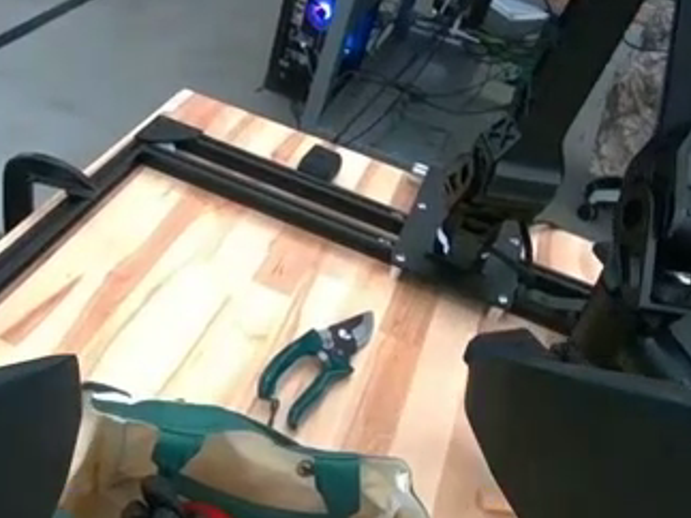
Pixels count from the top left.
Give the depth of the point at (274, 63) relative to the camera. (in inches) 102.3 in from the camera.
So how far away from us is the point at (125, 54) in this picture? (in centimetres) Estimated at 266.7 cm.
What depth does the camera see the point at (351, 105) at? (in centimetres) About 251.3 cm.
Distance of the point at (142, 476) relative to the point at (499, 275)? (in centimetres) That's roughly 46.2 cm.
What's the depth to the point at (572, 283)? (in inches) Its depth is about 30.5 in.
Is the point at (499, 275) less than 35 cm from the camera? no
